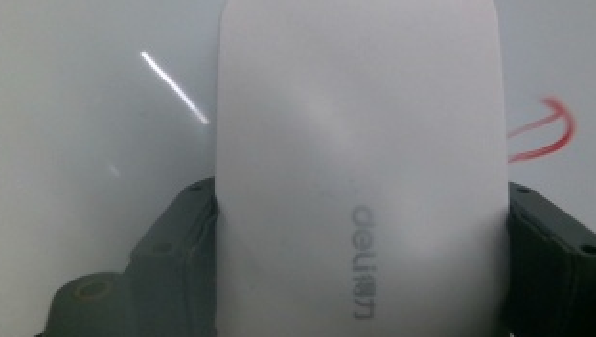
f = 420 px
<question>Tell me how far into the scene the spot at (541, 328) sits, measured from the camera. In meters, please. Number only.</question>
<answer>0.074</answer>
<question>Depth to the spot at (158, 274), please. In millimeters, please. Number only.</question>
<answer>70</answer>
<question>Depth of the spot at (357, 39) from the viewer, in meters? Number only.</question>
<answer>0.087</answer>
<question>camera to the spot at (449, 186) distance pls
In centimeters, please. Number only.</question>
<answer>8.3</answer>
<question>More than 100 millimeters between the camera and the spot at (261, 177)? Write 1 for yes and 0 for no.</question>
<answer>0</answer>
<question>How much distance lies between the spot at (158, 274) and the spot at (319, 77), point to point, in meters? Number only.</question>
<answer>0.048</answer>
